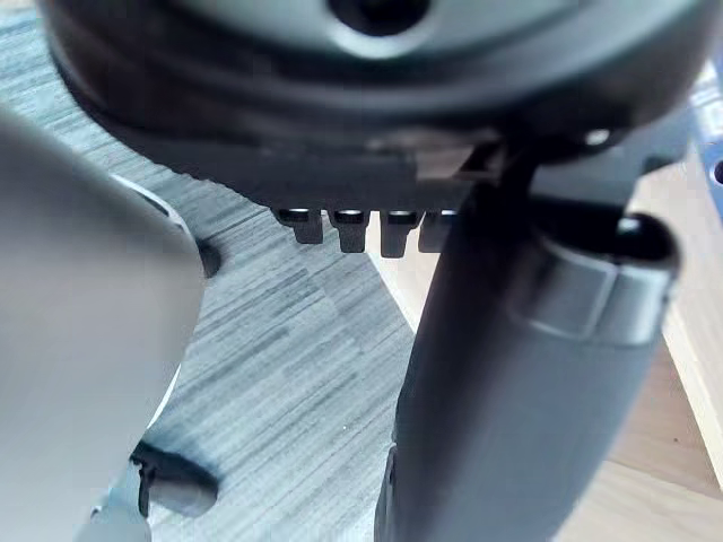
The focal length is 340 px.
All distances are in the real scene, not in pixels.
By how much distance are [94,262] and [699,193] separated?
38.6 centimetres

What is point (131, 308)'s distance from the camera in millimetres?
140

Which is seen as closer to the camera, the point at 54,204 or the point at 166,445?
the point at 54,204

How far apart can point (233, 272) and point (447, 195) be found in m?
0.547

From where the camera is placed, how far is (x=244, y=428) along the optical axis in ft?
1.836

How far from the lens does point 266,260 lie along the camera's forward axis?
1.869 ft

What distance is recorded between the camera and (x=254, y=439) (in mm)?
566

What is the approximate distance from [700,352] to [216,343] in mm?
584

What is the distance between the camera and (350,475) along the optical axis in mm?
636

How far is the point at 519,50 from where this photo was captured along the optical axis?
3.6 cm

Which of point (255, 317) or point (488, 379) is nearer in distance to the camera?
point (488, 379)

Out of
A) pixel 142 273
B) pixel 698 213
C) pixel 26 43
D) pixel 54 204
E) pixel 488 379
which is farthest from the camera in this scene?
pixel 26 43

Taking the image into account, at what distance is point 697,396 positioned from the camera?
269mm

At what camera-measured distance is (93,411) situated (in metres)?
0.129

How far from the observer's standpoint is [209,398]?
538 mm

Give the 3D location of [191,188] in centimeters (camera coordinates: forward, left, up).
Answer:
(52.6, 28.8, 15.6)

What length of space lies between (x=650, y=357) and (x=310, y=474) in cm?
66.7

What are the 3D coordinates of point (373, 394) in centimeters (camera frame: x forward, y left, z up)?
(65.3, 0.5, -20.8)

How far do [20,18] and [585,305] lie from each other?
75.9 cm

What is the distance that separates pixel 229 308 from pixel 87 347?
446 mm

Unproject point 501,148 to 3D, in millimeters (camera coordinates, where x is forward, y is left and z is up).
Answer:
(46, -17, 19)

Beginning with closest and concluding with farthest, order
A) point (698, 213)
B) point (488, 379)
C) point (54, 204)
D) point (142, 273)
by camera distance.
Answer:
point (488, 379), point (54, 204), point (142, 273), point (698, 213)

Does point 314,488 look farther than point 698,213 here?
Yes
